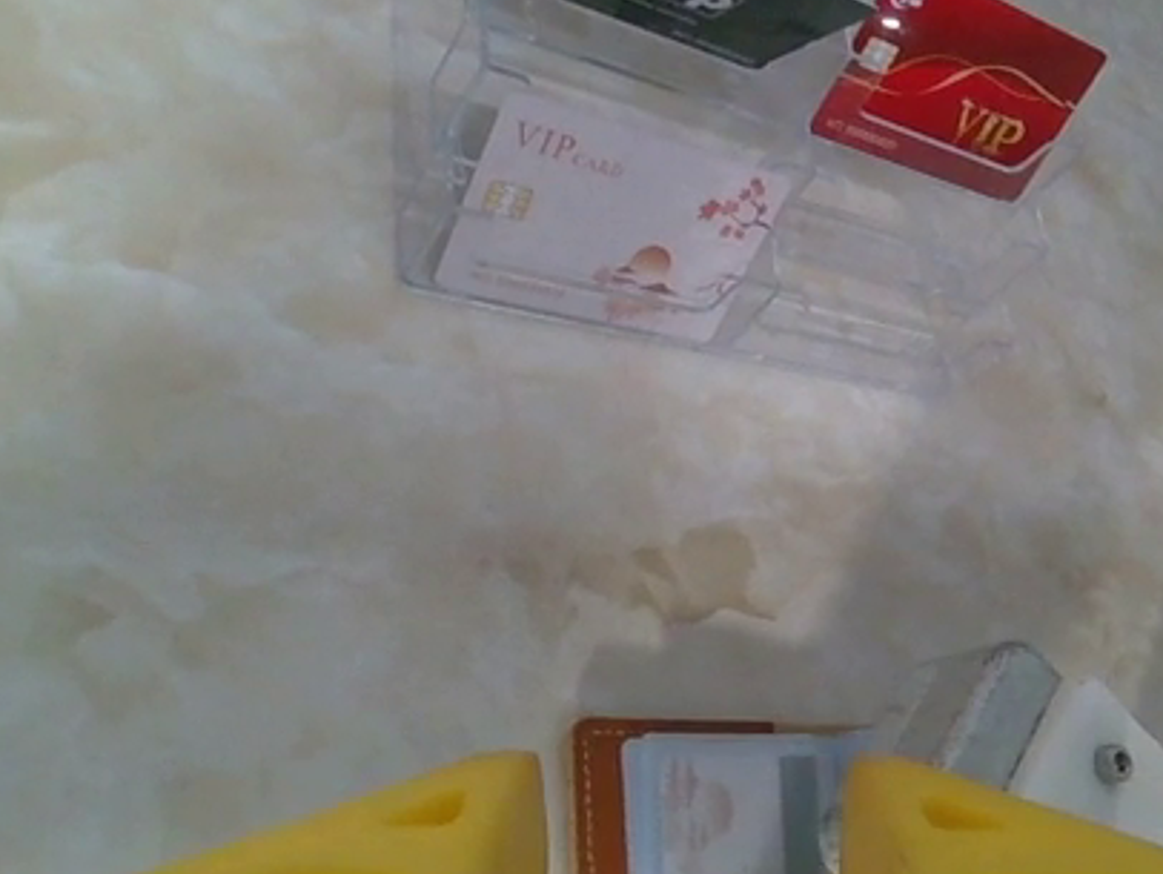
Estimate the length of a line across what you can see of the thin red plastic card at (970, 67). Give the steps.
Real size: about 5.4 cm
Endpoints: (918, 170), (1004, 1)
Size in the image = sqrt((1004 - 918)^2 + (170 - 1)^2) = 190 px
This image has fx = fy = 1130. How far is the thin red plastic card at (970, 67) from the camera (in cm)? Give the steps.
Distance = focal length * real size / size in the image = 1130 * 5.4 / 190 = 32.1 cm
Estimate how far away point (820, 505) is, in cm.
33.3
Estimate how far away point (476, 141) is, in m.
0.284
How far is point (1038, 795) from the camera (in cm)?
15.7
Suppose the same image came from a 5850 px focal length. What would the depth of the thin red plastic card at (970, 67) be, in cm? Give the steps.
Distance = focal length * real size / size in the image = 5850 * 5.4 / 190 = 166.3 cm
